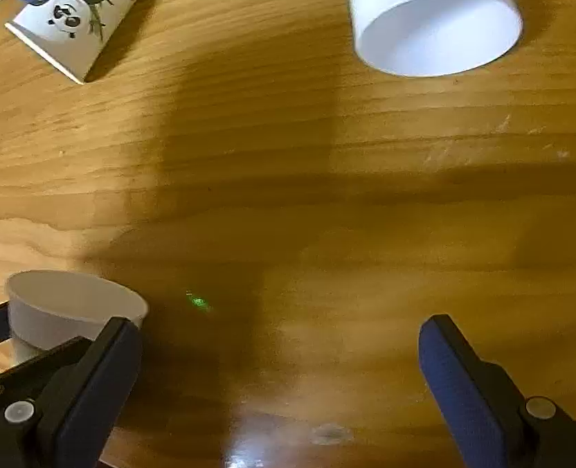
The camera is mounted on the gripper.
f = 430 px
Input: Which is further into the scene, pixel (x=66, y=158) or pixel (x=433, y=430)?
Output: pixel (x=66, y=158)
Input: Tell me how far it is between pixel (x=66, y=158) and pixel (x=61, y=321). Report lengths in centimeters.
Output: about 14.4 centimeters
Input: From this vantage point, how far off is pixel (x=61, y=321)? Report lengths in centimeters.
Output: about 15.7 centimeters
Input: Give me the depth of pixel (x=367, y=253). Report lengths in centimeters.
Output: about 17.4 centimeters
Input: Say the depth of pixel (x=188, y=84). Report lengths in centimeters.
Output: about 22.4 centimeters
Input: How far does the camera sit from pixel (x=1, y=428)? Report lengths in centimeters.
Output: about 6.5 centimeters
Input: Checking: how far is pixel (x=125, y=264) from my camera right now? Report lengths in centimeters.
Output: about 22.3 centimeters
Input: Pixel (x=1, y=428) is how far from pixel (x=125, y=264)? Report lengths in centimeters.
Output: about 16.2 centimeters
